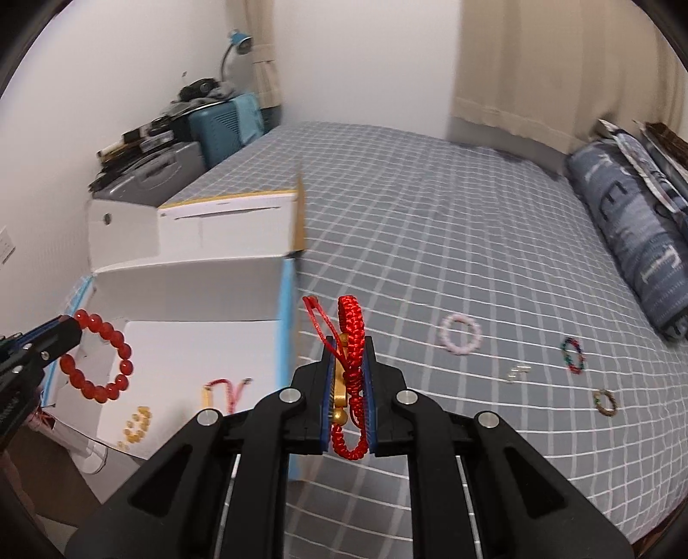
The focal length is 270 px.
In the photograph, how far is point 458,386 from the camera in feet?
1.003

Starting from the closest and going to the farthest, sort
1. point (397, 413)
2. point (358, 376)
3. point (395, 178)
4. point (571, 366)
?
point (397, 413) → point (358, 376) → point (571, 366) → point (395, 178)

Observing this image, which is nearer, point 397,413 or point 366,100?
point 397,413

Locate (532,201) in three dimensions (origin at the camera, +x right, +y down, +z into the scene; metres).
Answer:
(0.636, -0.274, 0.743)

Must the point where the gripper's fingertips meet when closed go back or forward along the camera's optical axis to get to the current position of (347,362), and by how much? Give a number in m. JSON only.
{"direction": "back", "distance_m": 0.029}

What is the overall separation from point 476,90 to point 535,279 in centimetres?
79.5

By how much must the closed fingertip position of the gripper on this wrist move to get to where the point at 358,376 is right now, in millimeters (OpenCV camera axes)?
(2, 1, -30)

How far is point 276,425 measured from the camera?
2.42 inches

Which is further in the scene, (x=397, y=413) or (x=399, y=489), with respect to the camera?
(x=399, y=489)

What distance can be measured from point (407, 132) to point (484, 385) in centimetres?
109.0

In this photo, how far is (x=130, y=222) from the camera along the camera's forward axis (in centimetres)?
36.9

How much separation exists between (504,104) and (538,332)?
900mm

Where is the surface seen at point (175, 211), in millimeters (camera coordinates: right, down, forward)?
(-386, -149, 475)

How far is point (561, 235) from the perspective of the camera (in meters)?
0.618

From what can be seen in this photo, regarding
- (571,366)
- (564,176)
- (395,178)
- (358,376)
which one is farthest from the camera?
(564,176)

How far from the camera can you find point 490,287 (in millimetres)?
449

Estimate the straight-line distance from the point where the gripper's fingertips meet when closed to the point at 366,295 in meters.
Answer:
0.298

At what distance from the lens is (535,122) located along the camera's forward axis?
707 mm

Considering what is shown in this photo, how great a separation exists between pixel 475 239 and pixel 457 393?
395mm

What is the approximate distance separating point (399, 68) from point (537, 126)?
620 millimetres

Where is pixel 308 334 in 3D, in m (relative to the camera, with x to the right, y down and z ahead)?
(-0.060, 0.076, 0.365)

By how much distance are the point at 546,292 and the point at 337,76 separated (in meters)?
1.189

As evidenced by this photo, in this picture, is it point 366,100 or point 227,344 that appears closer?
point 227,344

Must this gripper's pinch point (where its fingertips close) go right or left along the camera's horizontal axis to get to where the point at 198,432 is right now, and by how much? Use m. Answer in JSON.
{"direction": "left", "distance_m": 0.042}

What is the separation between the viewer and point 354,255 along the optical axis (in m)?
0.502

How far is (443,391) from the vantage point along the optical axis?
0.302 m

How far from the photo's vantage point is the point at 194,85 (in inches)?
29.49
